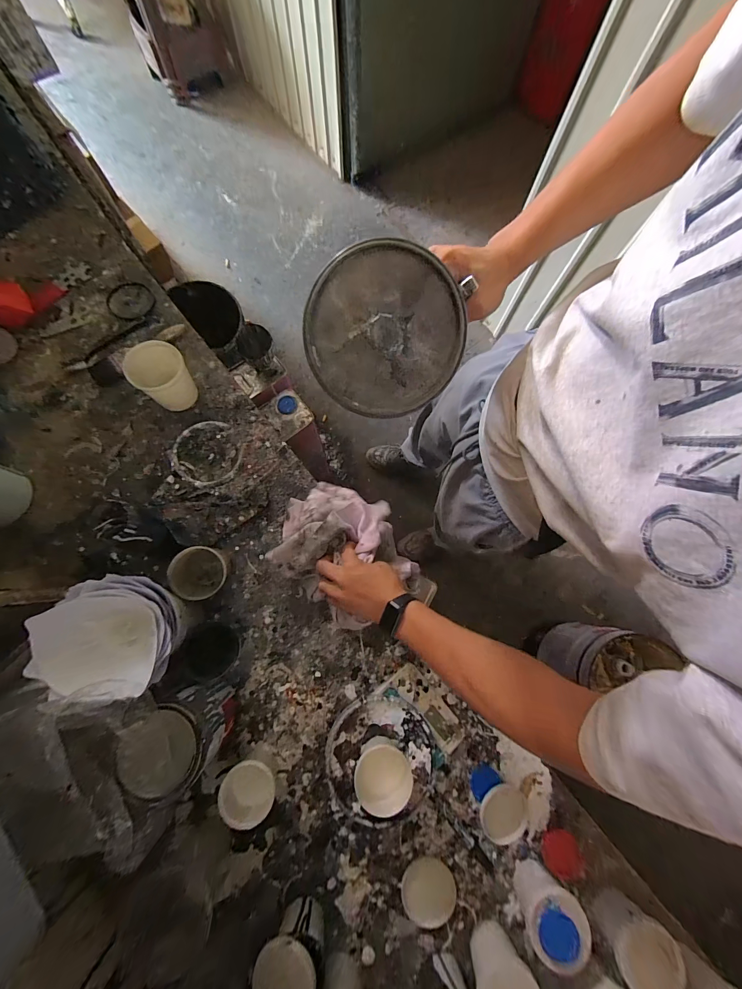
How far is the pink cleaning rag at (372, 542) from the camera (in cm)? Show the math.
Endpoints: (291, 499), (365, 628)
Real span ~ 23.8 cm
Apparent span = sqrt((365 - 291)**2 + (628 - 499)**2) = 149 px
Focal length ~ 340 px
Depth = focal length * real span / apparent span = 340 * 23.8 / 149 = 54.3 cm
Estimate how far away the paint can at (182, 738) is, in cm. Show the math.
Endpoints: (116, 778), (236, 693)
Real span ~ 19.3 cm
Apparent span = sqrt((236 - 116)**2 + (778 - 693)**2) = 147 px
Depth = focal length * real span / apparent span = 340 * 19.3 / 147 = 44.6 cm
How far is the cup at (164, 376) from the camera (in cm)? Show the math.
Endpoints: (127, 350), (197, 400)
Real span ~ 15.4 cm
Apparent span = sqrt((197 - 127)**2 + (400 - 350)**2) = 86 px
Depth = focal length * real span / apparent span = 340 * 15.4 / 86 = 60.9 cm
